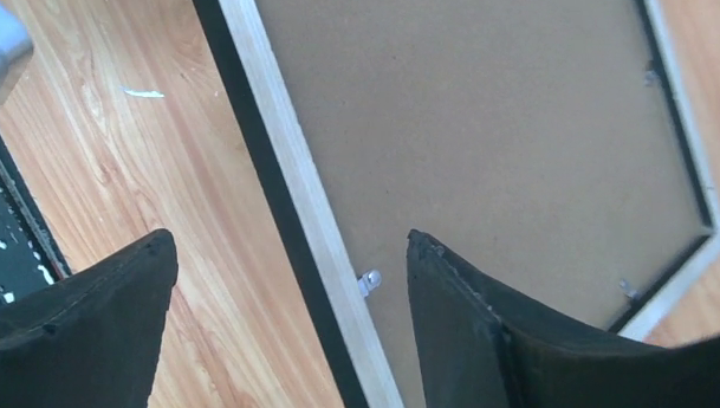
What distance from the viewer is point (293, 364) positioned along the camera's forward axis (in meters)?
0.396

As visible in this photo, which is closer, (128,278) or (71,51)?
(128,278)

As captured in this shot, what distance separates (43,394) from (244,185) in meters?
0.309

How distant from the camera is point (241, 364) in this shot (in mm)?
392

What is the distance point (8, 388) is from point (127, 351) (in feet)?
0.140

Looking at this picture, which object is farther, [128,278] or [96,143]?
[96,143]

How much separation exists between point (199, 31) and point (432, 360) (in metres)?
0.321

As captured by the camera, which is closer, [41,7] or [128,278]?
[128,278]

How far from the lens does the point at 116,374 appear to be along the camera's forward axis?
10.1 centimetres

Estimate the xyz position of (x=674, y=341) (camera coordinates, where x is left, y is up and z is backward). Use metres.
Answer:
(-0.244, -0.107, -0.427)

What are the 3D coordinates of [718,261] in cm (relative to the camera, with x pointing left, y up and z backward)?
(-27.5, -4.4, -42.3)

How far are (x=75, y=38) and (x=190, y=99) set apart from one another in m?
0.098

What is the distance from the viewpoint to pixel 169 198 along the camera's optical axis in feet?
1.219

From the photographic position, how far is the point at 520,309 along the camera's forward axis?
91 millimetres

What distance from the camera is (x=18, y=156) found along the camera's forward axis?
355 millimetres

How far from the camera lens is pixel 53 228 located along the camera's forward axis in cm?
36.4

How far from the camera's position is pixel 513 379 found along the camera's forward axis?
0.239 feet

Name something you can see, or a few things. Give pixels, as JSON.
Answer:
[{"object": "brown backing board", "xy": [472, 79]}]
